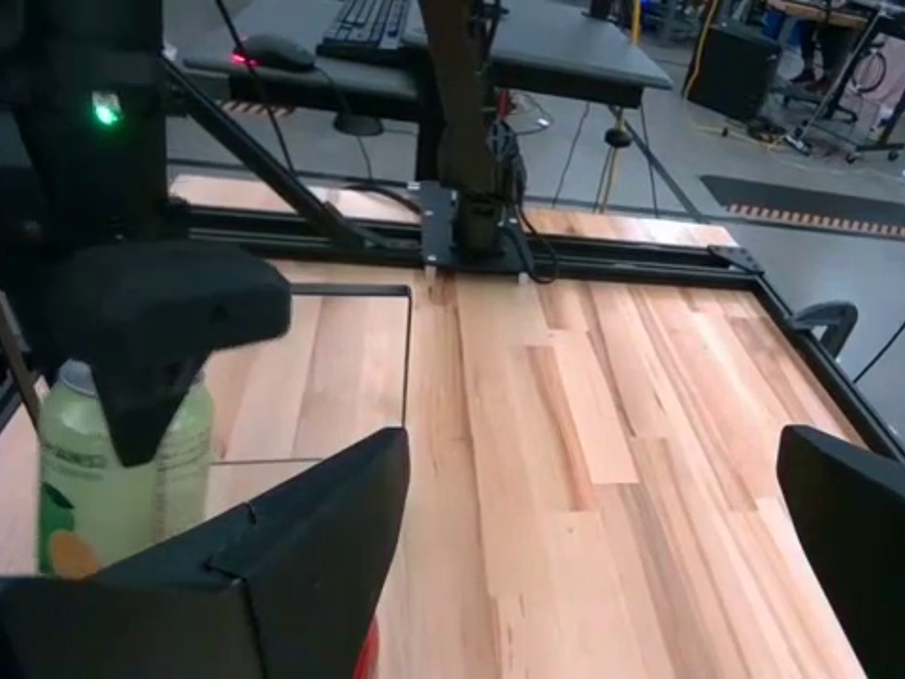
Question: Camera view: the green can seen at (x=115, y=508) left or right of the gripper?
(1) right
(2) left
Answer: 2

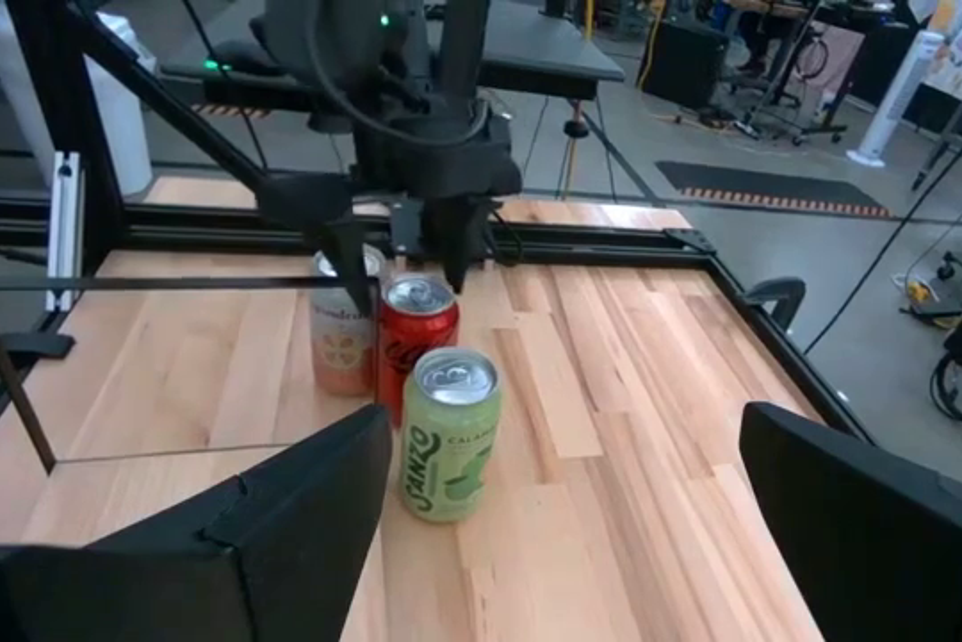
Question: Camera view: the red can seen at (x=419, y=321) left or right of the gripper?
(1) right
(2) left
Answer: 2

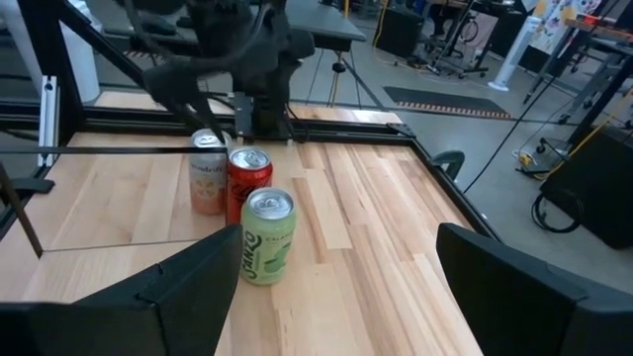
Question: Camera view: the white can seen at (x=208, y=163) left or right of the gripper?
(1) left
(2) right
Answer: 1

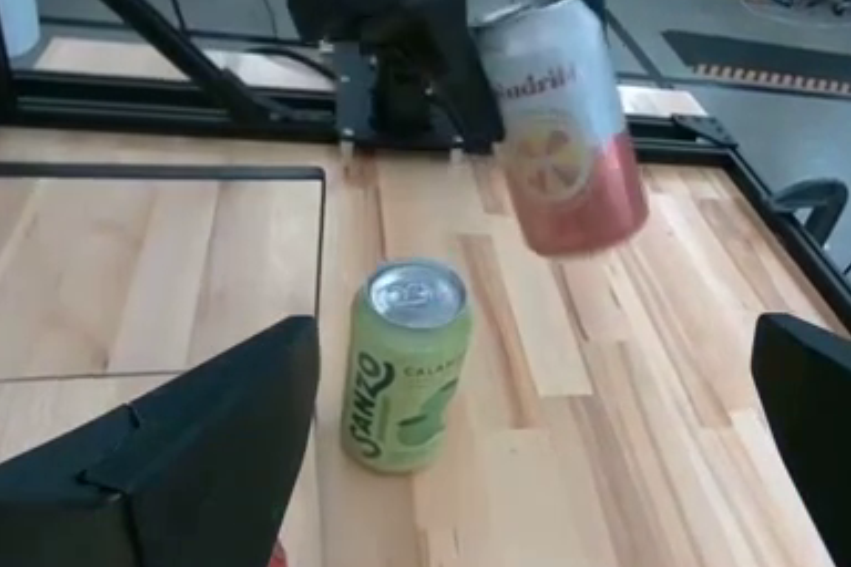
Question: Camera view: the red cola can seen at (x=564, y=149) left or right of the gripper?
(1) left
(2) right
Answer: 2

